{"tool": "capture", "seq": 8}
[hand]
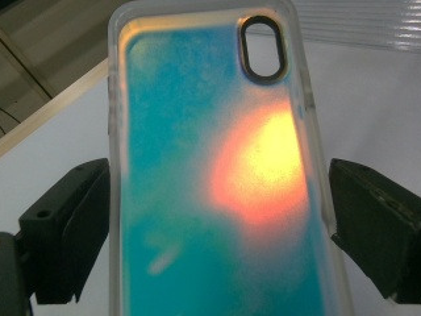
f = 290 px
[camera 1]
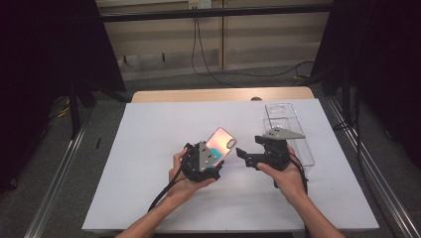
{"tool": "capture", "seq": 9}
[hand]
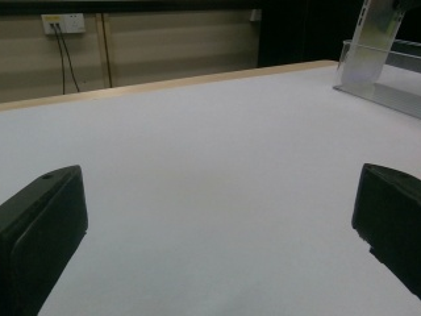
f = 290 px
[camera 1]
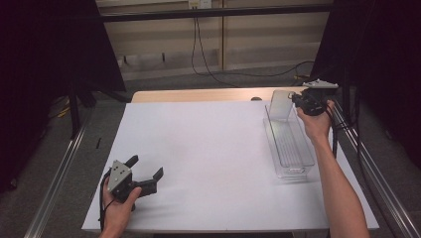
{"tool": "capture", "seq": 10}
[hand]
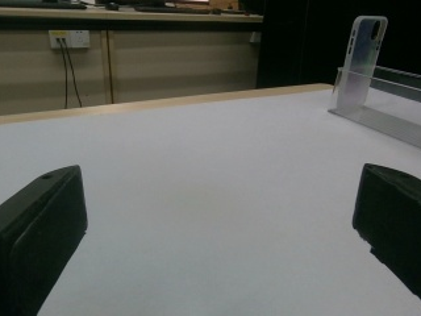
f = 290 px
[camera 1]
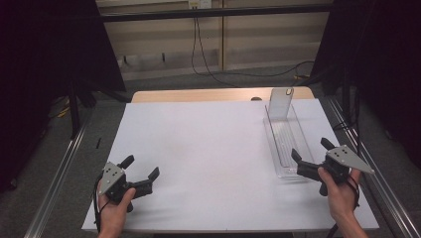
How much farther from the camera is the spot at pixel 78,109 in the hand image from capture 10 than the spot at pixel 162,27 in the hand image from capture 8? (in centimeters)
37.1 cm
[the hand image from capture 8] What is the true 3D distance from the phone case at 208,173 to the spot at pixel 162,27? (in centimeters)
5.4 cm
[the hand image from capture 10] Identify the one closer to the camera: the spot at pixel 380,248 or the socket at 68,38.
the spot at pixel 380,248
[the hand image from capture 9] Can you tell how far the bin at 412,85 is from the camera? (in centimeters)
38.5 cm
